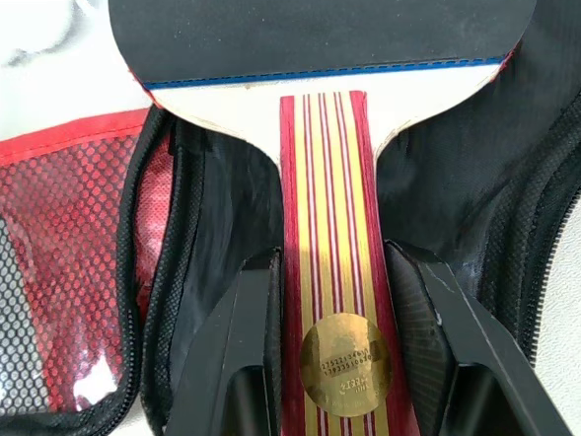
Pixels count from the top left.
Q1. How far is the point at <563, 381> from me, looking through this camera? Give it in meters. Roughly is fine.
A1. Roughly 0.11m

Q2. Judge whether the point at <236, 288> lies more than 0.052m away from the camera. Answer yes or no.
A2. Yes

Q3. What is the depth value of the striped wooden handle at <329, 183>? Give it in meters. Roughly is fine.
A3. Roughly 0.10m

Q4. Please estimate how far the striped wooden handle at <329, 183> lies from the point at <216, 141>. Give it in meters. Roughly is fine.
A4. Roughly 0.06m

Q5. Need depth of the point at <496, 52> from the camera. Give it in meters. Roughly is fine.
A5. Roughly 0.11m

